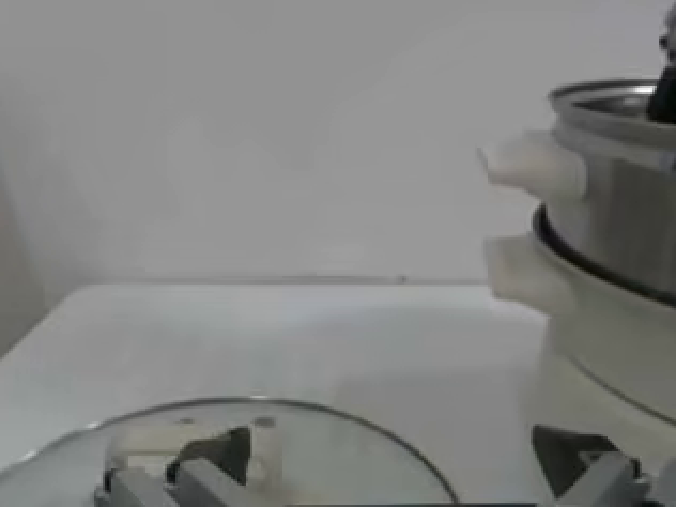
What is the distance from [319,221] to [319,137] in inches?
3.21

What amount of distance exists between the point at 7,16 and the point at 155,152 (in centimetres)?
17.5

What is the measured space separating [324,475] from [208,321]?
0.25 metres

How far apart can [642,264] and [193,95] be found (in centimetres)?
47.2

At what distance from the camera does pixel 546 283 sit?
35.2 cm

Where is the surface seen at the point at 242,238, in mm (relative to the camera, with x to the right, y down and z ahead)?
(-94, -14, 703)

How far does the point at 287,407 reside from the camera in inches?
19.05

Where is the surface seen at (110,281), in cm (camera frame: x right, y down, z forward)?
(-23.3, 2.9, 72.5)

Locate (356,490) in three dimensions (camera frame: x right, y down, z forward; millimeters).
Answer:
(11, 137, 401)

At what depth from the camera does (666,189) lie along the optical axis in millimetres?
280

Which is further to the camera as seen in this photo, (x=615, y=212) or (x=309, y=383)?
(x=309, y=383)

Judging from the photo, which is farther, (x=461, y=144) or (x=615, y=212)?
(x=461, y=144)

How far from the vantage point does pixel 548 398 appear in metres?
0.40

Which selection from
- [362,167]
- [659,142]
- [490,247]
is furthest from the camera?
[362,167]

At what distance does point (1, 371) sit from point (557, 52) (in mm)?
537

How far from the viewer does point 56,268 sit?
72.4 centimetres

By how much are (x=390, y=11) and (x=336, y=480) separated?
408 mm

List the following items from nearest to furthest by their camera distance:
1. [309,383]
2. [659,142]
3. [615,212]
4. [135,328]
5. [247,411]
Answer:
1. [659,142]
2. [615,212]
3. [247,411]
4. [309,383]
5. [135,328]

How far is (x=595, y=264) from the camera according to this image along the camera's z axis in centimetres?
32.8

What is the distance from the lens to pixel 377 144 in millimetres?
663

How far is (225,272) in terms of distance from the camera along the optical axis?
0.72 metres

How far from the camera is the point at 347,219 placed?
0.69 meters

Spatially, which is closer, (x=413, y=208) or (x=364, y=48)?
(x=364, y=48)
